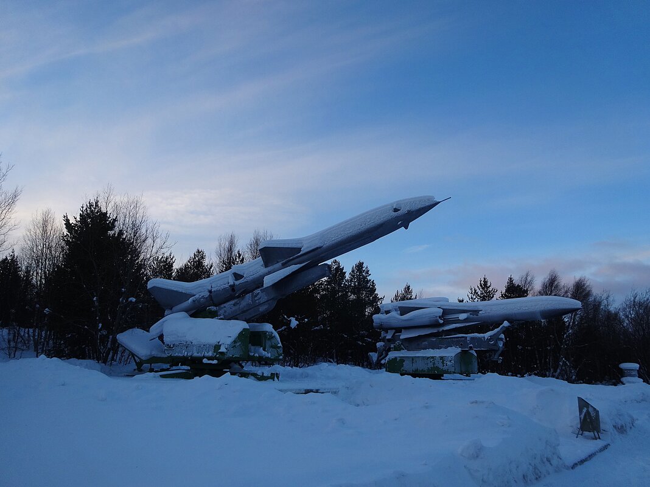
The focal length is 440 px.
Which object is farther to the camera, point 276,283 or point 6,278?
point 6,278

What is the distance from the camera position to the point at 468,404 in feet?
18.9

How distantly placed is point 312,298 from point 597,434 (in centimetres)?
2062

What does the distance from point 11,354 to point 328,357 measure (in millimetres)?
16906

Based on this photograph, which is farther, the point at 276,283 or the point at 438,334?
the point at 438,334

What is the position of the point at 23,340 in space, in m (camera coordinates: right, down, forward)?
(-12.71, 4.08, 18.66)

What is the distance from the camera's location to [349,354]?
29203 millimetres

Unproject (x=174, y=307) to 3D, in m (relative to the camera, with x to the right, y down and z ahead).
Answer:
(-4.02, 1.72, 11.82)

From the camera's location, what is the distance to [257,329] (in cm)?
1120

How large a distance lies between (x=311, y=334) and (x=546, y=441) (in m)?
22.6

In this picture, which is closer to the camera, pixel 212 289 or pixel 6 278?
pixel 212 289

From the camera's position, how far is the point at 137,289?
1670cm

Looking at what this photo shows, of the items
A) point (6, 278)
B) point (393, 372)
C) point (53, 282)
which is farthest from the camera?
point (6, 278)

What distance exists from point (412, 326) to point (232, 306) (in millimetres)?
6232

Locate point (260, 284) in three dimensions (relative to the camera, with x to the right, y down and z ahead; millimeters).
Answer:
(-1643, 1059, 11320)

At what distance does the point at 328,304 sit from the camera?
1104 inches

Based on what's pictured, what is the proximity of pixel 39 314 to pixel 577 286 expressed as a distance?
33.4 m

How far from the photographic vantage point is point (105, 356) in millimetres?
15078

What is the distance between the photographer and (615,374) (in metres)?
26.0

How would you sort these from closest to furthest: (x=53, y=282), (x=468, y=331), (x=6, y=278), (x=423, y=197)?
(x=423, y=197)
(x=53, y=282)
(x=6, y=278)
(x=468, y=331)

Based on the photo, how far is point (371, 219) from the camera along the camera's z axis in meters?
10.4

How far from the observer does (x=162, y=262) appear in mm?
24719

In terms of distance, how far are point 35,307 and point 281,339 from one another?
507 inches
